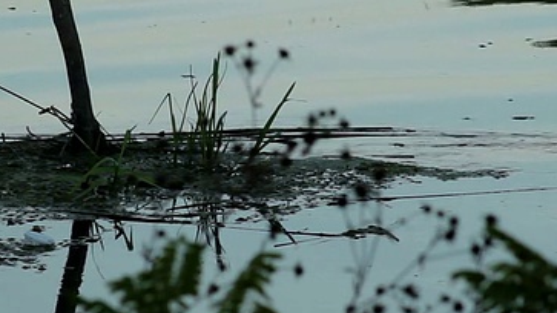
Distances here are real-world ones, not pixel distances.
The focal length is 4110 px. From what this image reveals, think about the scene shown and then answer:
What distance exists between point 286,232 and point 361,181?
5.30 feet

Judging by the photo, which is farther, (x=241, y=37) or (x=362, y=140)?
(x=241, y=37)

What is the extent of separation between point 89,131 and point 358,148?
1366 millimetres

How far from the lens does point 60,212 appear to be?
1670 cm

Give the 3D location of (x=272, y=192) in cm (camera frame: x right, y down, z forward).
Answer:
(-3, 15, 1710)

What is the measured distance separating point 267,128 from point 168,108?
9.86 ft

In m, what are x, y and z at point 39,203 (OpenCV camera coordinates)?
(-0.99, 0.19, 16.93)

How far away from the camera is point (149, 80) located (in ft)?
68.6

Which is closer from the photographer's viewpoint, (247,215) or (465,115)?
(247,215)

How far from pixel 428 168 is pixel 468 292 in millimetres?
9664

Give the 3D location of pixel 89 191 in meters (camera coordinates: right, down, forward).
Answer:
(-0.78, 0.14, 16.89)

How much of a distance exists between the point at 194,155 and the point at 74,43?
754 millimetres

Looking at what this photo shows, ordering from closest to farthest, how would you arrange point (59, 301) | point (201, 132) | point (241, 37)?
point (59, 301)
point (201, 132)
point (241, 37)

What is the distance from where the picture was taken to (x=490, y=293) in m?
7.24

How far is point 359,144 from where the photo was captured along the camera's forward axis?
1863cm

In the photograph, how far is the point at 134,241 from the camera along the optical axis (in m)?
15.9

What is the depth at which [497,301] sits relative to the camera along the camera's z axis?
7257 millimetres

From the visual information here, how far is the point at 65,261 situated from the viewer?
50.9 ft

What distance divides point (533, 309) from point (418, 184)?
32.8ft

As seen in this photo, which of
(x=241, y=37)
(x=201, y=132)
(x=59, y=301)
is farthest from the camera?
(x=241, y=37)

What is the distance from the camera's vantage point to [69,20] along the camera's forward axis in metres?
18.1

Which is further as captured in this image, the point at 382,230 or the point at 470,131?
the point at 470,131

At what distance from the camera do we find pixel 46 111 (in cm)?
1774
